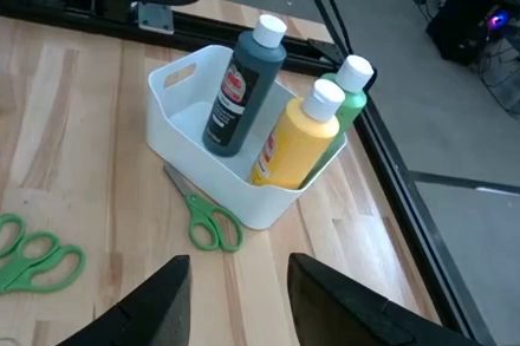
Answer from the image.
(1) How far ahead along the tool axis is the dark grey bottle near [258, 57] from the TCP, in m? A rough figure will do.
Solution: 0.29 m
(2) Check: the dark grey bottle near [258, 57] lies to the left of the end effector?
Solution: no
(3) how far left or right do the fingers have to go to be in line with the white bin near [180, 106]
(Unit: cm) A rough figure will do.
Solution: 5 cm left
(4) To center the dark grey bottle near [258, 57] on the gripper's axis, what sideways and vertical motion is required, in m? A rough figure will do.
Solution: 0.03 m right, 0.07 m up
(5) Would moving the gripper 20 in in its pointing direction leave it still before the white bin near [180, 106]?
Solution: no
